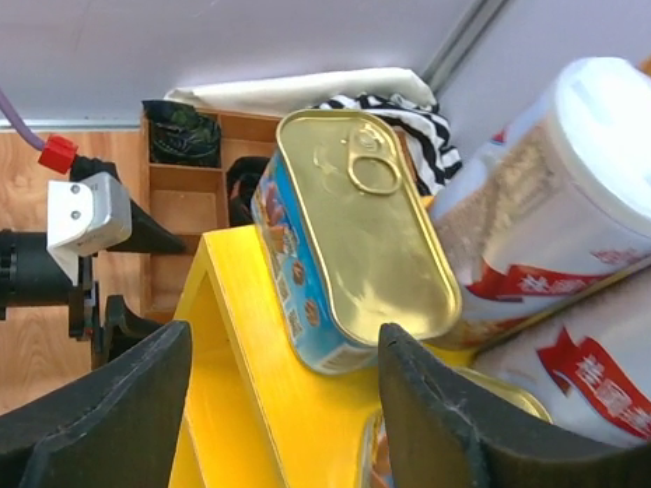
Prompt: What's the range from the camera to the spot at pixel x=455, y=294?
A) 207 mm
B) 56 mm
C) 107 mm
D) 399 mm
Response: A)

Prompt: Which has more distance from the camera: the spot at pixel x=625, y=108 or the spot at pixel x=119, y=67?
A) the spot at pixel x=119, y=67
B) the spot at pixel x=625, y=108
Response: A)

Prompt: Quick one: depth of the spot at pixel x=296, y=178?
A) 768 mm
B) 401 mm
C) 109 mm
D) 209 mm
Response: D)

Prompt: Quick one: depth of the spot at pixel x=205, y=102?
A) 2823 mm
B) 706 mm
C) 1412 mm
Response: B)

Prompt: What distance is the spot at pixel x=179, y=462 from the camera at?
A) 257 mm
B) 490 mm
C) 936 mm
Response: B)

Prompt: Depth to the spot at pixel x=641, y=56, please.
A) 1207 mm
B) 559 mm
C) 258 mm
D) 120 mm
Response: B)

Prompt: What's the straight distance from the spot at pixel x=625, y=108 over to the spot at pixel x=455, y=294?
A) 301 mm
B) 83 mm
C) 158 mm
Response: B)

